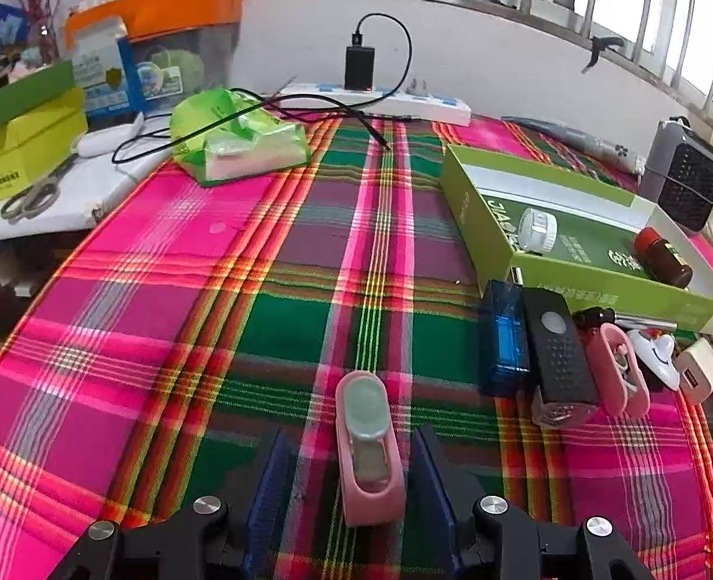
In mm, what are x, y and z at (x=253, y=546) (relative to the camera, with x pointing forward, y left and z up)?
(62, 22, -54)

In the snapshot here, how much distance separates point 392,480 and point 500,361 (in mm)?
65

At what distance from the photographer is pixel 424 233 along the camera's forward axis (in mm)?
224

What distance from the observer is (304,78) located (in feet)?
2.001

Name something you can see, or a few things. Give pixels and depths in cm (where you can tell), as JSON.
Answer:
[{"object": "green plastic bag", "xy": [235, 136], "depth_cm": 24.4}, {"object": "plaid cloth", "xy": [169, 317], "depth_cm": 15.9}, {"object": "pink case", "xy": [368, 451], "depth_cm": 10.0}, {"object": "yellow-green carton", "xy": [4, 157]}, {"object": "blue box", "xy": [504, 342], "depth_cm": 13.8}, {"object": "white power strip", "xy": [442, 111], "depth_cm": 43.6}]

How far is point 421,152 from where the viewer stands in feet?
1.082

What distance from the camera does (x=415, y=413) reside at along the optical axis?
5.22 inches

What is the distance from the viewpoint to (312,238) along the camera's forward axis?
8.36 inches

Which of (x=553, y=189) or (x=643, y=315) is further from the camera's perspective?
(x=553, y=189)

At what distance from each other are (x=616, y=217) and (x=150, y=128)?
562 mm

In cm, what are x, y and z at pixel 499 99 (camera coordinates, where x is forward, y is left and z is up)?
(61.0, -27.6, 38.1)

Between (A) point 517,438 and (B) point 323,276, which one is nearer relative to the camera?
(A) point 517,438

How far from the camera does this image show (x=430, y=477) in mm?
85

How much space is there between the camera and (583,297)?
0.557 ft

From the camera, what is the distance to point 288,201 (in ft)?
0.801

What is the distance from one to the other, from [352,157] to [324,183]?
6.2 centimetres

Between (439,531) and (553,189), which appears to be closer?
(439,531)

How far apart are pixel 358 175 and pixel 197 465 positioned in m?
0.238
